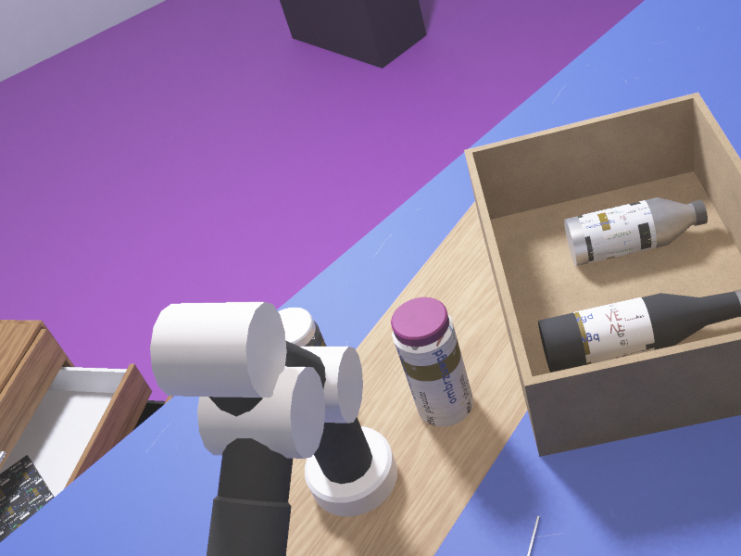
**Question:** Can you see whether the jar at pixel <432, 361> or the spot at <248, 129> is farther from the camera? Reply in plain English.
**Answer:** Depth comparison of the jar at pixel <432, 361> and the spot at <248, 129>: the farther is the spot at <248, 129>.

**Question:** The bottle at pixel <630, 228> closer than the spot at <321, 6>?
**Answer:** Yes

**Question:** Is the spot at <179, 143> less than 82 in out from the lens?
**Answer:** No

**Question:** Not the pixel distance, the real one: how far is the jar at pixel <432, 361> from the spot at <321, 6> (inches)? Reply in plain English.
**Answer:** A string stretched from the jar at pixel <432, 361> to the spot at <321, 6> would measure 106.5 in.

**Question:** whether the spot at <210, 259> is farther from the viewer than the spot at <498, 283>
**Answer:** Yes

